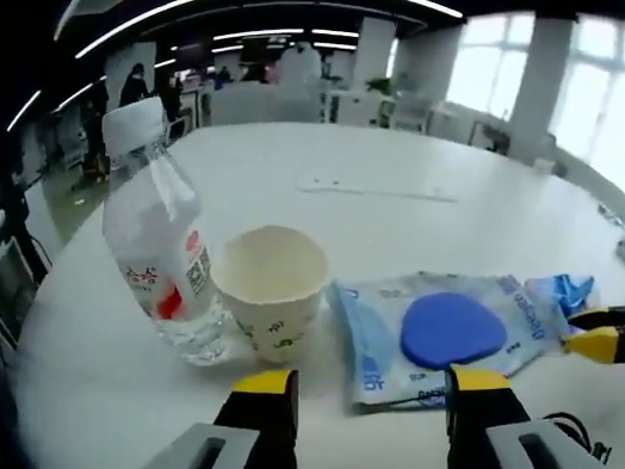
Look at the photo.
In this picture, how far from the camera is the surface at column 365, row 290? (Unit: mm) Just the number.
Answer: 213
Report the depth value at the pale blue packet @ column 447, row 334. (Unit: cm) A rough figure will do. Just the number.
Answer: 18
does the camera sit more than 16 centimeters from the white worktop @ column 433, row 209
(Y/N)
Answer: Y
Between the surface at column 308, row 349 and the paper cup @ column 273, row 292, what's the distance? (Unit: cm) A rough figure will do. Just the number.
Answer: 5
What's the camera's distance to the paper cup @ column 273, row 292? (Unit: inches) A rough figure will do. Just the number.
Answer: 7
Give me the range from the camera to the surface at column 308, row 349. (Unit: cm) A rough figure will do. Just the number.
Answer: 18
